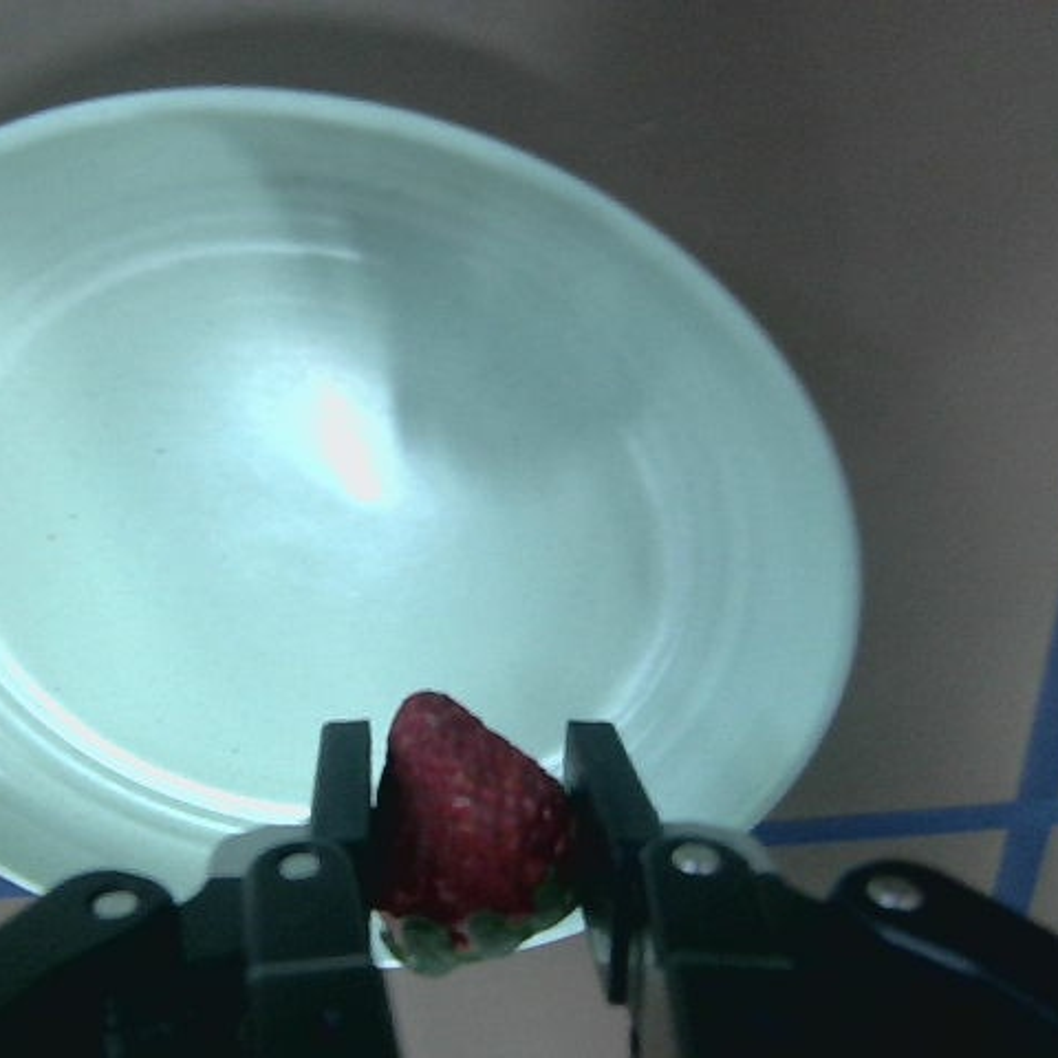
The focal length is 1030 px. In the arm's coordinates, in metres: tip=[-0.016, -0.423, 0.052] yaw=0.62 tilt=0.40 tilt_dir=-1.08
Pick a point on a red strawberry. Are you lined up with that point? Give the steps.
Red strawberry: pixel (472, 827)
Where the gripper would land: (473, 775)
Offset right in the image ≈ 0.001 m
Offset up in the image ≈ 0.013 m (as if seen from straight overhead; perspective puts the point's pixel below the landing spot)
Image right, in the arm's axes = (cos(yaw), sin(yaw)) = (cos(0.62), sin(0.62)) = (0.814, 0.581)
Image up, in the arm's axes = (-sin(yaw), cos(yaw)) = (-0.581, 0.814)
Move = offset right · image right + offset up · image up = 0.001 · (0.814, 0.581) + 0.013 · (-0.581, 0.814) = (-0.007, 0.011) m
Goal = tip + move = (-0.016, -0.423) + (-0.007, 0.011) = (-0.023, -0.412) m
Distance to move = √((-0.007)² + 0.011²) = 0.013 m
Lined up (within 0.02 m)? 0.013 < 0.02, so yes
